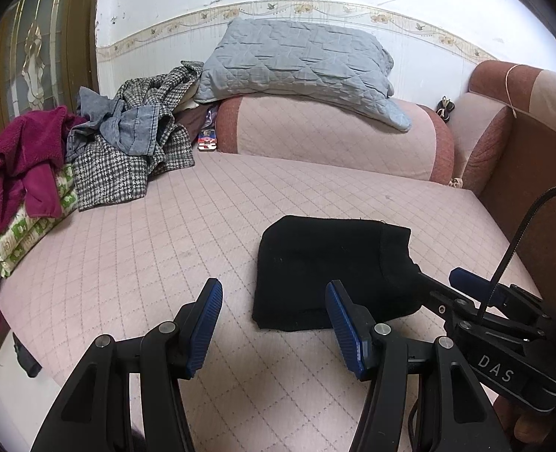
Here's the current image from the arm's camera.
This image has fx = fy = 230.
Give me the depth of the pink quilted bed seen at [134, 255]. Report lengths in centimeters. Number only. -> 30.1
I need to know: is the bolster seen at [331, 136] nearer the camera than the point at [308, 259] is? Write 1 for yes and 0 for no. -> 0
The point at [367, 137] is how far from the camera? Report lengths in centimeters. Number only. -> 57.9
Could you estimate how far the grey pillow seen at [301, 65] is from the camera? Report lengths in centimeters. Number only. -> 51.8
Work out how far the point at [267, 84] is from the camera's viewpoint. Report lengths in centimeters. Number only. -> 57.4
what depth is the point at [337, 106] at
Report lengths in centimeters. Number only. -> 57.8
